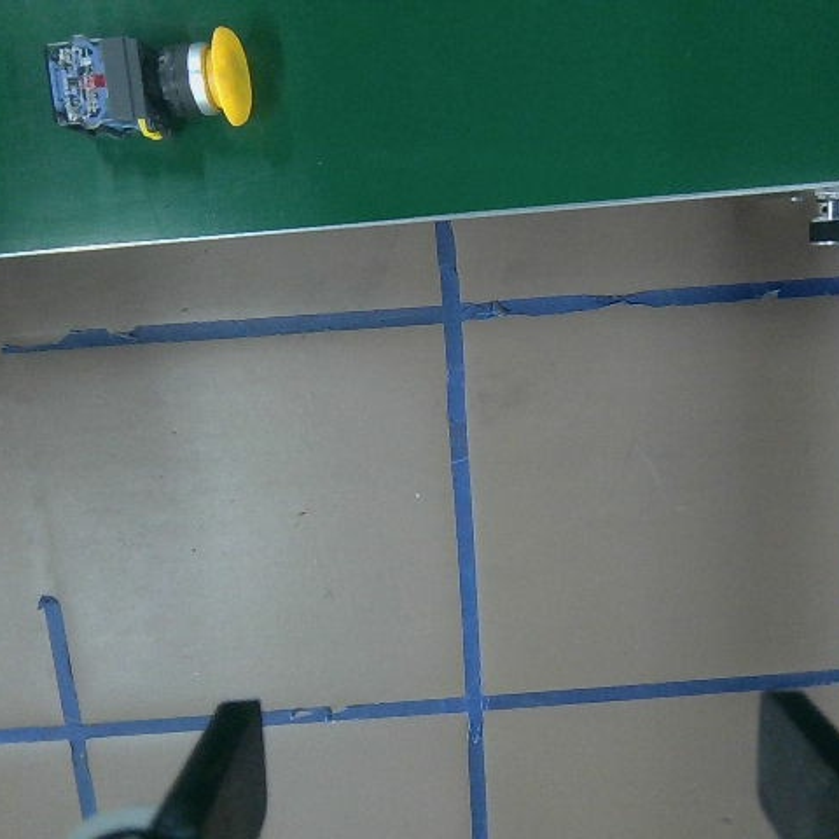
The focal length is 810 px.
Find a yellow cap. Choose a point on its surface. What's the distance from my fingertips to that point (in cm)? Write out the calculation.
Where the fingertips would meet: pixel (505, 712), depth ≈ 16.0 cm
Yellow cap: pixel (226, 62), depth ≈ 34.1 cm
Forward = object depth − fingertip depth = 34.1 − 16.0 = 18.1 cm
Right of the fingertips ≈ -10.4 cm
Down from the fingertips ≈ -20.8 cm
Total distance = √(forward² + right² + down²) = √(18.1² + (-10.4)² + (-20.8)²) = 29.5 cm
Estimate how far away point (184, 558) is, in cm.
47.5
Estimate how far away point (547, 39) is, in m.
0.355
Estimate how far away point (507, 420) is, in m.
0.463
